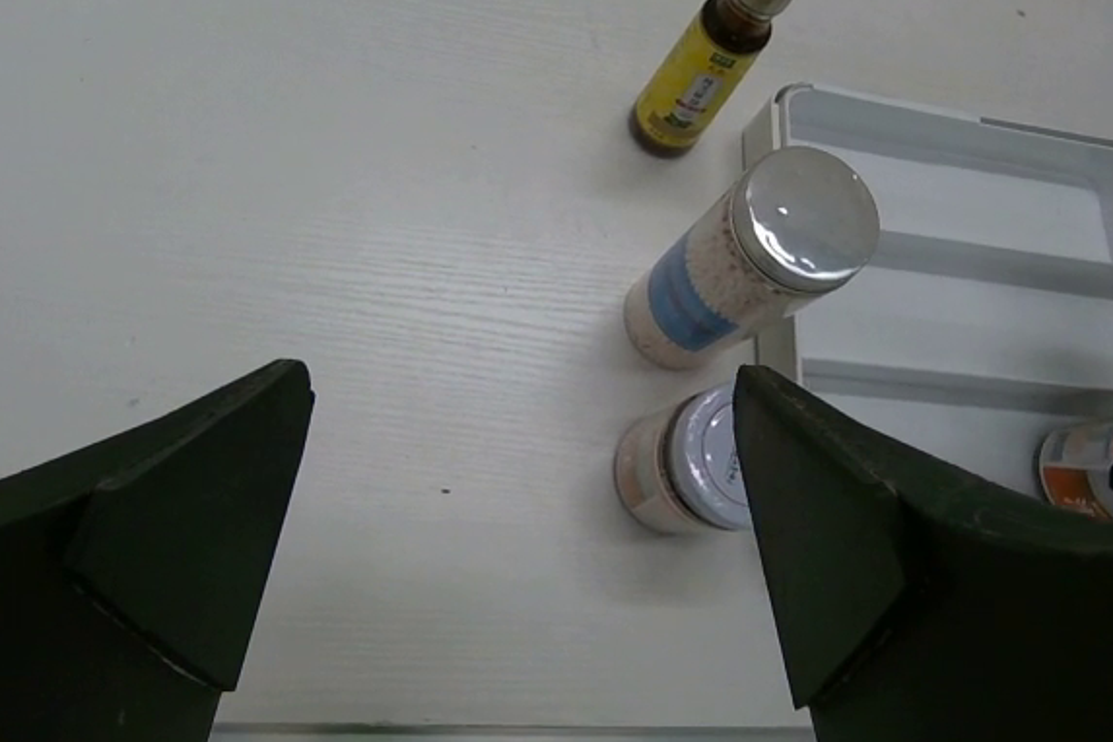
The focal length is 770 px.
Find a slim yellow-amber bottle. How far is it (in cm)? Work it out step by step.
Location: (725, 35)
Opposite edges: (694, 21), (752, 63)
Apparent size = sqrt((752 - 694)^2 + (63 - 21)^2) = 72 px
True size: about 3.5 cm
Distance from the camera = focal length * true size / apparent size = 770 * 3.5 / 72 = 37.4 cm
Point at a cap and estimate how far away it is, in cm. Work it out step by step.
Location: (803, 208)
Opposite edges: (753, 167), (856, 270)
Apparent size = sqrt((856 - 753)^2 + (270 - 167)^2) = 146 px
True size: about 5.5 cm
Distance from the camera = focal length * true size / apparent size = 770 * 5.5 / 146 = 29.0 cm
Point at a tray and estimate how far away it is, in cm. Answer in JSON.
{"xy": [1011, 315], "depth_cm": 47.4}
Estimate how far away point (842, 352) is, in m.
0.438
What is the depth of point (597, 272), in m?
0.428
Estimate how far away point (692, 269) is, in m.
0.332
